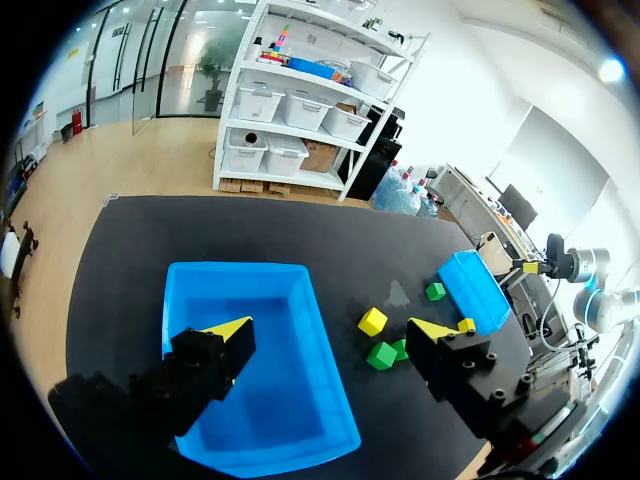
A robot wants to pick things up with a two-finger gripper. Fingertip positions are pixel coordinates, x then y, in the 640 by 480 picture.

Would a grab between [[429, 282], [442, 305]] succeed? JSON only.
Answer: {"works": true}

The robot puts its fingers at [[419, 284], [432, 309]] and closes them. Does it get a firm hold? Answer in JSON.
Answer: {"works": false, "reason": "misses"}

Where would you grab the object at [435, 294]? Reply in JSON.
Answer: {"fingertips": [[431, 283], [436, 305]]}

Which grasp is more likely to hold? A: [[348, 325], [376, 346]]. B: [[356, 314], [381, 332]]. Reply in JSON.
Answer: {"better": "B", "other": "slips"}

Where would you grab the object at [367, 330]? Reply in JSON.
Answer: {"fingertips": [[356, 313], [381, 333]]}

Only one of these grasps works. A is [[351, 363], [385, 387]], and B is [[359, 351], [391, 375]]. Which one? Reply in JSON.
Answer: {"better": "B", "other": "misses"}

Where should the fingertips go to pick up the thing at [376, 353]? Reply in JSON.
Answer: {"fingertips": [[364, 342], [394, 368]]}

